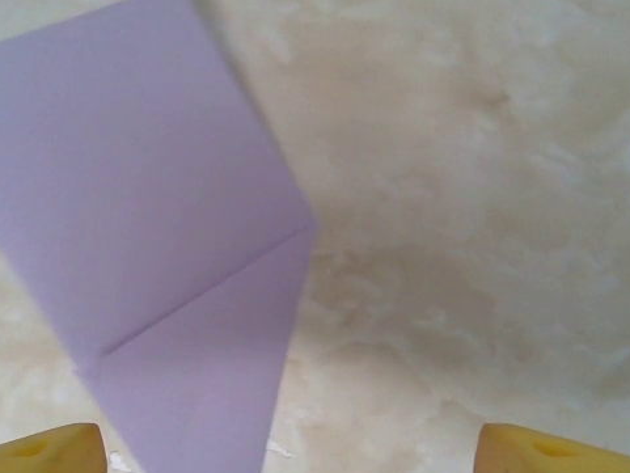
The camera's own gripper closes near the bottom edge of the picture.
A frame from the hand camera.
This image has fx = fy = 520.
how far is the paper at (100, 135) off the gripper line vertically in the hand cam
33 millimeters up.
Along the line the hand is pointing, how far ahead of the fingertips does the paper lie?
107 millimeters.
